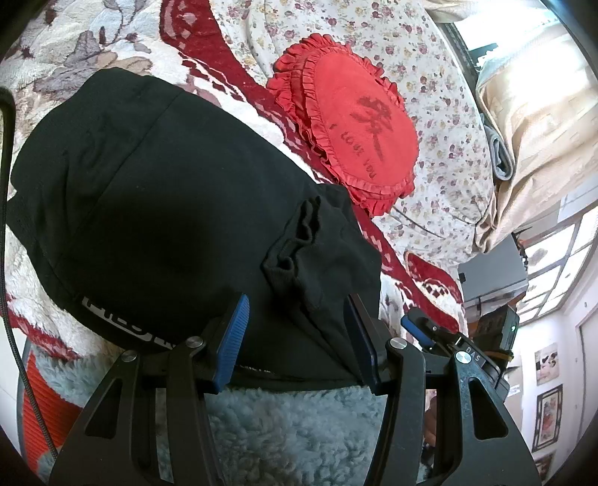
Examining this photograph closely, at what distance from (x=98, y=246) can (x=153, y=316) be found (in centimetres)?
4.4

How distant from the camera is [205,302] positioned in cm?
11.6

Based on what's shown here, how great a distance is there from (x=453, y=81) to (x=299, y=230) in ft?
2.40

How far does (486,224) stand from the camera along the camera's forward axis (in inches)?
31.36

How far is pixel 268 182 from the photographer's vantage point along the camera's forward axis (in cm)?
18.1

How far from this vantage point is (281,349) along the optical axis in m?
0.15

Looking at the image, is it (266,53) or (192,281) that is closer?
(192,281)

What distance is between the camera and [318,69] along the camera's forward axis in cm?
32.2

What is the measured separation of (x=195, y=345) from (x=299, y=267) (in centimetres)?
10.5

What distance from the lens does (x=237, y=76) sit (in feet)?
0.90

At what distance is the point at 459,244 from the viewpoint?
841 mm

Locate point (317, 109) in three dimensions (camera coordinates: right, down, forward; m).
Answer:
(0.035, -0.224, 0.333)

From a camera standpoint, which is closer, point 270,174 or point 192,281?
point 192,281

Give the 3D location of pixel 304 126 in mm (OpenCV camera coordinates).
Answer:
(15, -192, 342)

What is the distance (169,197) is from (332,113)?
0.33 m

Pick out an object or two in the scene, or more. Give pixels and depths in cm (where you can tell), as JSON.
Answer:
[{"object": "waistband", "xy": [87, 140]}, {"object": "black pants", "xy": [168, 209], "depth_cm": 11.0}]

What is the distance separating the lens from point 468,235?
83.4 centimetres

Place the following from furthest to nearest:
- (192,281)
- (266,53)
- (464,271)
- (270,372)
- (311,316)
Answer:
(464,271), (266,53), (311,316), (270,372), (192,281)
